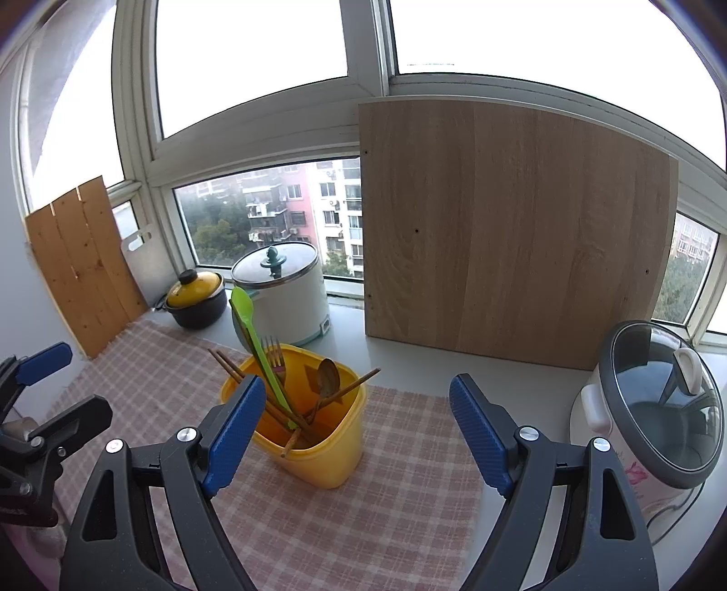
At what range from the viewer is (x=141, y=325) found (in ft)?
2.049

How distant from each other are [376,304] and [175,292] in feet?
1.545

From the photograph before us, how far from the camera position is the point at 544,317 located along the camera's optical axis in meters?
0.383

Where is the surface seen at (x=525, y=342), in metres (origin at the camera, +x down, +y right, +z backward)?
(0.068, 0.286, -0.413)

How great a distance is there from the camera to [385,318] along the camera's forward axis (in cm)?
50.2

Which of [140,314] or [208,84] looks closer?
[208,84]

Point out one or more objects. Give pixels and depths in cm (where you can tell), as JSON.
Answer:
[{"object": "rice cooker", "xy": [654, 409]}, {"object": "yellow container", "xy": [318, 450], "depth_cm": 20.8}, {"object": "bare table", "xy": [409, 359], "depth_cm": 47.3}]

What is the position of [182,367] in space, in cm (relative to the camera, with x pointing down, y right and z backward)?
(13.5, -36.3, -48.6)

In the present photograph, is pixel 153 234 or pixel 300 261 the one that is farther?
pixel 153 234

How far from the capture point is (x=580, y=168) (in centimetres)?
26.7

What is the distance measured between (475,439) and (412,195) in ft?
1.214

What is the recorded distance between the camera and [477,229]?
0.374 meters

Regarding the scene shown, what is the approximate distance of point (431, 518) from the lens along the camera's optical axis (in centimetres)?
24.6

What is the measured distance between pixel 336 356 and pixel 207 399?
248mm

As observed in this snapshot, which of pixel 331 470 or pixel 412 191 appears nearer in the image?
pixel 331 470

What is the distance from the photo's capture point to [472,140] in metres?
0.319

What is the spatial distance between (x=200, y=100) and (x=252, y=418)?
0.743 meters

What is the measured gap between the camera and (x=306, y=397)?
35.4 cm
